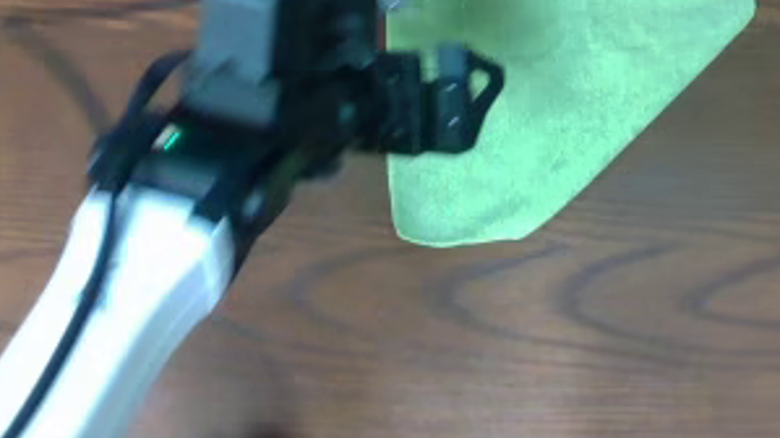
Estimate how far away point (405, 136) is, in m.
0.69
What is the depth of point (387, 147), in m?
0.70
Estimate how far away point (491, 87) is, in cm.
75.6
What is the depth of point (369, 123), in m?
0.69
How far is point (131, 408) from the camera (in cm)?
50.4
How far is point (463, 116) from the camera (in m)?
0.70
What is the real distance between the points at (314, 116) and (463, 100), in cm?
9.1
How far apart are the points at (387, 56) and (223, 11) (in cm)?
13.0
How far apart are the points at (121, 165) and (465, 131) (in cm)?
21.7
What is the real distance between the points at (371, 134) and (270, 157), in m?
0.12
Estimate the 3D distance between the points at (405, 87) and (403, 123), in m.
0.02
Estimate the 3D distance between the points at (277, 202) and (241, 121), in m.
0.04
